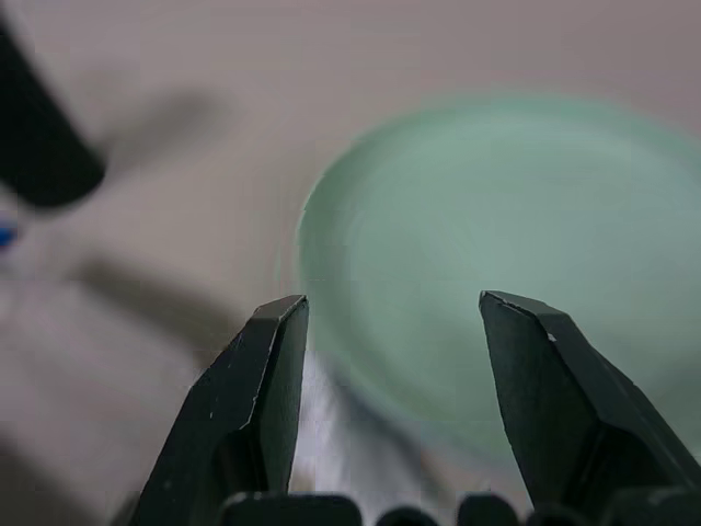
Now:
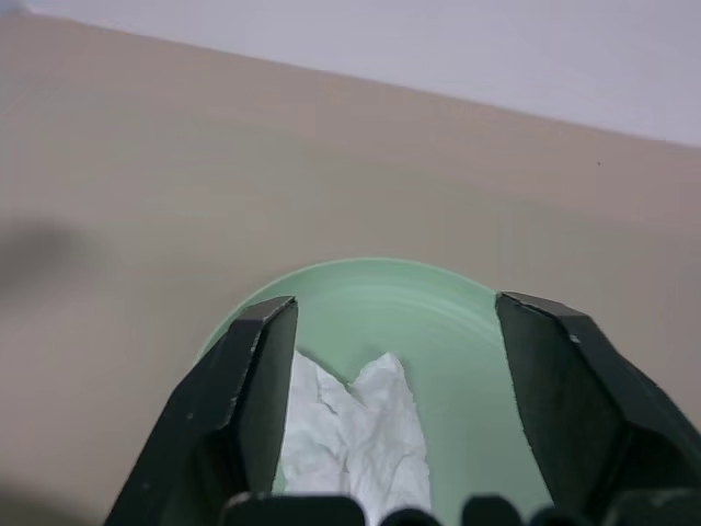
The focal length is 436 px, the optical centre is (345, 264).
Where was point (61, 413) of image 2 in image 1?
[207, 228]
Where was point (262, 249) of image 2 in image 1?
[386, 92]
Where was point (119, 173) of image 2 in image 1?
[253, 35]
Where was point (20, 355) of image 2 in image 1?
[175, 184]
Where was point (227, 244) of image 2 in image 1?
[351, 90]
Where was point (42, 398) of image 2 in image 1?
[192, 216]
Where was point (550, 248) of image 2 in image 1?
out of view
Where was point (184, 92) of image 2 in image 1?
out of view
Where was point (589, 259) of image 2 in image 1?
out of view
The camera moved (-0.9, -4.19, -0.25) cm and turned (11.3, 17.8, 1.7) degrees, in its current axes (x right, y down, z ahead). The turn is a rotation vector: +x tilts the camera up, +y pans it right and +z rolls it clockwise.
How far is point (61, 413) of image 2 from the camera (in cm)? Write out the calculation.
In image 1: (207, 228)
Lens distortion: small
Without the rotation = (207, 228) rotated by (-11.3, -17.8, -1.7) degrees = (34, 323)
Parallax in y = 323 − 413 = -90 px
Pixels from centre = 323 − 264 = 59 px
Depth = (focal length × move down − pixels from centre × move ahead) / parallax = (436 × (-4.19) − 59 × (-0.25)) / (-90) = (-1826.84 − (-14.75)) / (-90) = -1812.09 / (-90) = 20.1 cm
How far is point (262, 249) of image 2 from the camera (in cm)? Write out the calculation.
In image 1: (386, 92)
Lens distortion: small
Without the rotation = (386, 92) rotated by (-11.3, -17.8, -1.7) degrees = (246, 184)
Parallax in y = 184 − 249 = -65 px
Pixels from centre = 184 − 264 = -80 px
Depth = (focal length × move down − pixels from centre × move ahead) / parallax = (436 × (-4.19) − (-80) × (-0.25)) / (-65) = (-1826.84 − 20) / (-65) = -1846.84 / (-65) = 28.4 cm
